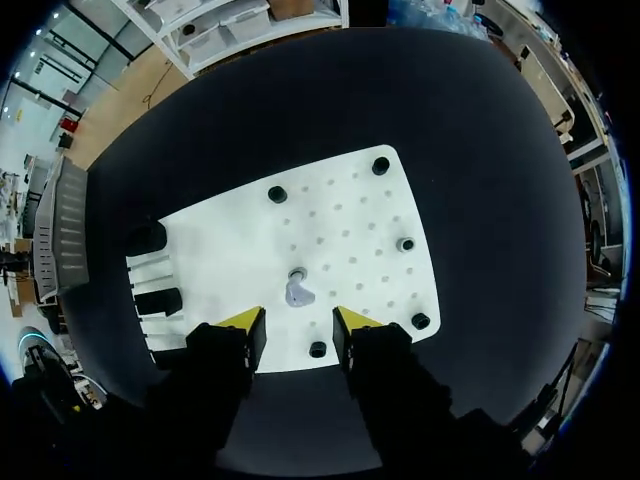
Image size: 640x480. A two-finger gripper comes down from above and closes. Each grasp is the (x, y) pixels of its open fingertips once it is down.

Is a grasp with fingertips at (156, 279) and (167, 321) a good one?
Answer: Yes

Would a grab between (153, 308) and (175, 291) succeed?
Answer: No

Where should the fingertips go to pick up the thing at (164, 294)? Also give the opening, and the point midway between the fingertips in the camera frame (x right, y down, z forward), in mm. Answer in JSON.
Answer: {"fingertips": [[158, 278], [169, 322]], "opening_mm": 44, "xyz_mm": [-137, 64, 160]}

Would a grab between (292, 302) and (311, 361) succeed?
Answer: No

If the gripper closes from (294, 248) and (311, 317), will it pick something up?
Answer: Yes

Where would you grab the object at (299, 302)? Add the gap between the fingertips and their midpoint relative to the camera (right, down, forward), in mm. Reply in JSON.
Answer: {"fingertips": [[276, 286], [330, 280]], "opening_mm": 39, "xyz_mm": [-3, 35, 144]}

